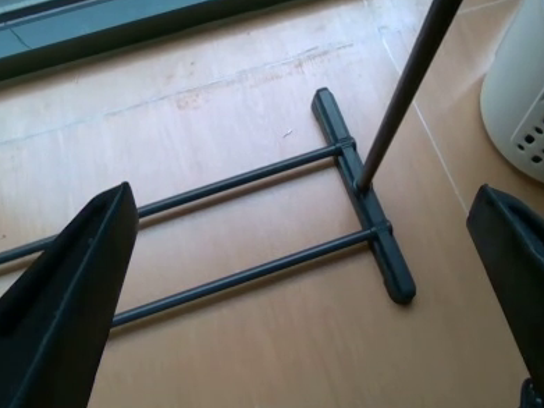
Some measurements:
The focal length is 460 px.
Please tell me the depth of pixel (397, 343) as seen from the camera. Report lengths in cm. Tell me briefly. Around 67.6 centimetres.
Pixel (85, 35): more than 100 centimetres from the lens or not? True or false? false
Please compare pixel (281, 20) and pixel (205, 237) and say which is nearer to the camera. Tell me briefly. Pixel (205, 237) sits closer.
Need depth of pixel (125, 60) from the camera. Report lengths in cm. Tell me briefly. Around 86.8 centimetres.
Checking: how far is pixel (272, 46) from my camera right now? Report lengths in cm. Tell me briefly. The camera is 87.9 centimetres from pixel (272, 46).
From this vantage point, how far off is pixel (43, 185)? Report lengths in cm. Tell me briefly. It's roughly 77.3 centimetres from the lens.
